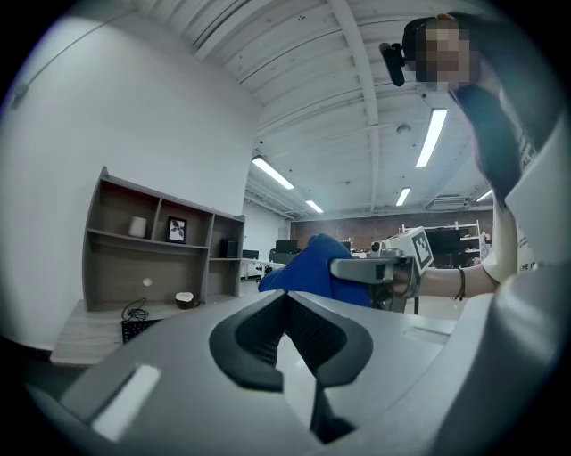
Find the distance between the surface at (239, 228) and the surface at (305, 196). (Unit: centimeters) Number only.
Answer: 356.8
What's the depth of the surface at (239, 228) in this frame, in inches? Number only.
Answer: 38.7
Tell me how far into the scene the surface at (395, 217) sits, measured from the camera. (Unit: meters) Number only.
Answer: 4.211
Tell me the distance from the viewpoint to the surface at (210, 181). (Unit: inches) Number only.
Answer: 35.6
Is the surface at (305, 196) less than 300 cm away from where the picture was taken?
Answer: no
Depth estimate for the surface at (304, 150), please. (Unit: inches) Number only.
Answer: 93.2
